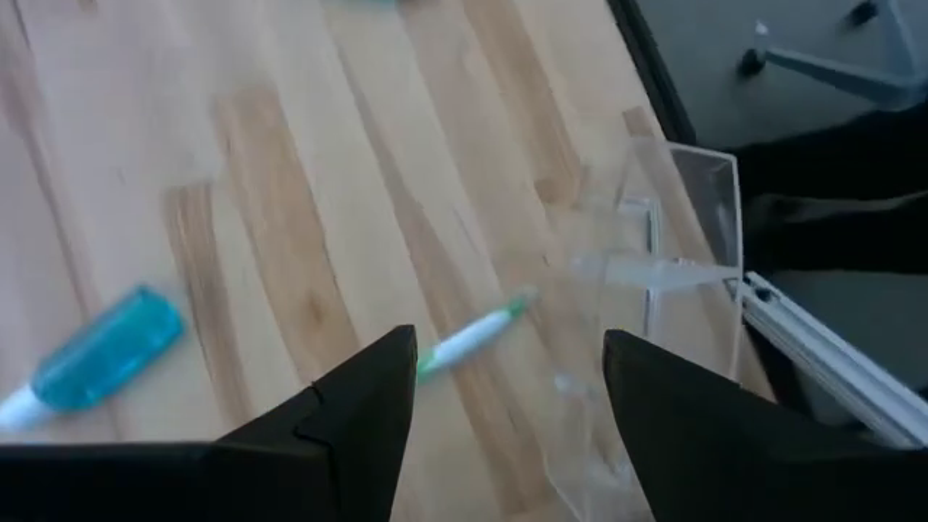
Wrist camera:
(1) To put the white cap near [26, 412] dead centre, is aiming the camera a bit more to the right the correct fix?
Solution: No
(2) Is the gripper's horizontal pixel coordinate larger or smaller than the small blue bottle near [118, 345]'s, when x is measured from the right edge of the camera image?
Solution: Smaller
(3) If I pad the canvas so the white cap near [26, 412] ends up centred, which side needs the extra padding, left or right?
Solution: Left
